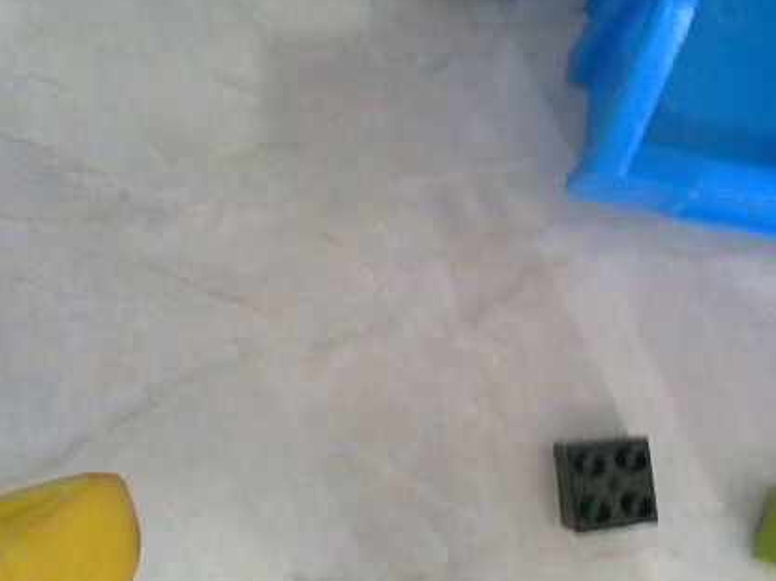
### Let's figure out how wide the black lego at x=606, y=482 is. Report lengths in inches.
About 1.4 inches across.

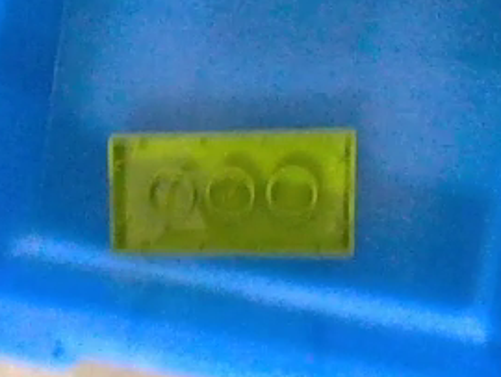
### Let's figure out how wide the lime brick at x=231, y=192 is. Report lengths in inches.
About 1.3 inches across.

